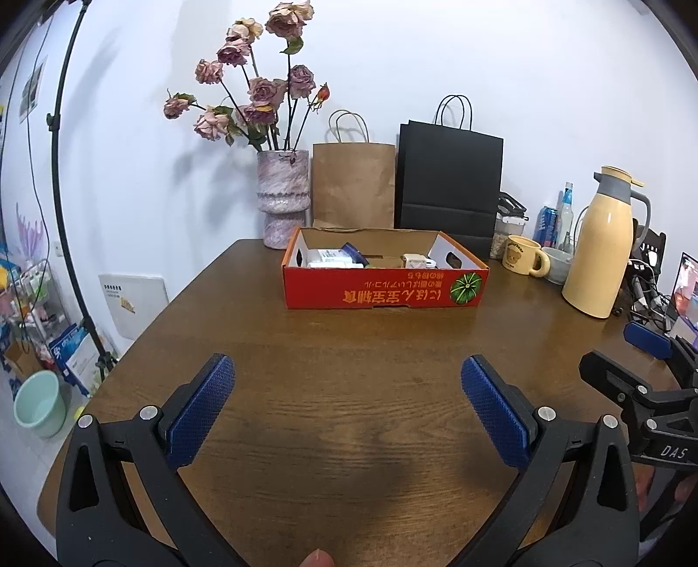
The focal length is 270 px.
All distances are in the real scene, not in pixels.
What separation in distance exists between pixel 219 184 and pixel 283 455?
0.71 meters

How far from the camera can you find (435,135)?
531 mm

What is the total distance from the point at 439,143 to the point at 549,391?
0.54 m

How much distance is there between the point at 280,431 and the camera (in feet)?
0.69

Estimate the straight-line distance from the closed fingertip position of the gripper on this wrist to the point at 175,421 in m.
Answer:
0.09

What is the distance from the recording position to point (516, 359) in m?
0.30

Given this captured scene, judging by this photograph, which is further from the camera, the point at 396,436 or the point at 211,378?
the point at 396,436

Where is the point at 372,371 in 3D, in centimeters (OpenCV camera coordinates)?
(2.8, 10.7, 28.9)

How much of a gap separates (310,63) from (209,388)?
747 millimetres

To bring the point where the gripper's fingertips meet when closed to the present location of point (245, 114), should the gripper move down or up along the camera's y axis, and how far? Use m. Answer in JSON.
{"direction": "up", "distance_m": 0.353}

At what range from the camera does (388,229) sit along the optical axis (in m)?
0.59

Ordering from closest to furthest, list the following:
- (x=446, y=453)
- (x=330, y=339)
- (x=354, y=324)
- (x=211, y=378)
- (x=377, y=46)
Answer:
1. (x=211, y=378)
2. (x=446, y=453)
3. (x=330, y=339)
4. (x=354, y=324)
5. (x=377, y=46)

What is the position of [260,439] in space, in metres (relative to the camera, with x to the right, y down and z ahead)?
(-0.077, 0.145, 0.197)

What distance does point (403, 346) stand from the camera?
32.9cm

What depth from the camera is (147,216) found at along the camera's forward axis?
0.70 meters

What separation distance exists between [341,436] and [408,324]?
0.20 m

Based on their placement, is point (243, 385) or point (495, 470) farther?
point (243, 385)

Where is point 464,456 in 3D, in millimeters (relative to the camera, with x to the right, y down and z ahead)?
(104, 160, 183)

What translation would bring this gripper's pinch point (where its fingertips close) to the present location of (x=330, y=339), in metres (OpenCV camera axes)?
(-0.022, 0.046, 0.208)

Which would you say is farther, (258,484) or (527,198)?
(527,198)

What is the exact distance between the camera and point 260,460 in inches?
7.01

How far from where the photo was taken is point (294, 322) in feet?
1.22

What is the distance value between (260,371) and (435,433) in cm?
19.5

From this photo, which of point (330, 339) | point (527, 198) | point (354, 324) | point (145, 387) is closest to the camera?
point (145, 387)

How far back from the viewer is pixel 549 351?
30.4 cm

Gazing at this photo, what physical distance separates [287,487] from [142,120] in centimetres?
98.5

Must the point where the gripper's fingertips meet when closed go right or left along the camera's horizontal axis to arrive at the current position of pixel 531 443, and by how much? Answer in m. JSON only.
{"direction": "right", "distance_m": 0.053}
